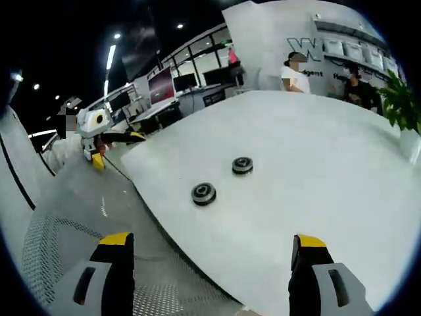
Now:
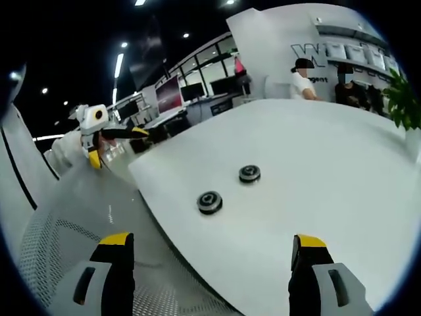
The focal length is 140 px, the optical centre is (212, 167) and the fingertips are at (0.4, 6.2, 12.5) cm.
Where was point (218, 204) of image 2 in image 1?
[212, 195]
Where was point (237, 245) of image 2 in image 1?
[231, 235]
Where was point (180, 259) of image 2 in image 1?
[177, 250]
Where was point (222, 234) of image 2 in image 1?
[216, 225]
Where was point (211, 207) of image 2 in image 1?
[205, 199]
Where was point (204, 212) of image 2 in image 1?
[198, 203]
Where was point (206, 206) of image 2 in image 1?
[201, 197]
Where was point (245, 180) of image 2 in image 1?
[237, 172]
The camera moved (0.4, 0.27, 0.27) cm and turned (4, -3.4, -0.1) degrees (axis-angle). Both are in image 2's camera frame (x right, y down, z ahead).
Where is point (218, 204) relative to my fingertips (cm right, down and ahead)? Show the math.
In image 1: (212, 195)
Lens distortion: small
With the camera's turn undone = (212, 195) rotated by (-4, 3.4, 0.1) degrees = (220, 205)
Parallax in x = 220 - 218 = 2 px, too small to triangulate
Depth by eye ~ 21.7 cm
Right of the camera ~ 1.0 cm
Down from the camera ~ 5.9 cm
Offset = (right, down, depth) - fingertips = (1.0, 5.9, 21.7) - (0.4, 6.2, 12.5) = (0.6, -0.3, 9.2) cm
Would the fingertips close on that exact spot? no
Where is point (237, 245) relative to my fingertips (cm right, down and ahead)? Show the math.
In image 1: (231, 235)
Lens distortion: too large to triangulate
Depth by eye ~ 16.6 cm
Right of the camera ~ 3.4 cm
Down from the camera ~ 10.5 cm
Offset = (right, down, depth) - fingertips = (3.4, 10.5, 16.6) - (0.4, 6.2, 12.5) = (3.0, 4.3, 4.1) cm
Would the fingertips close on that exact spot? no
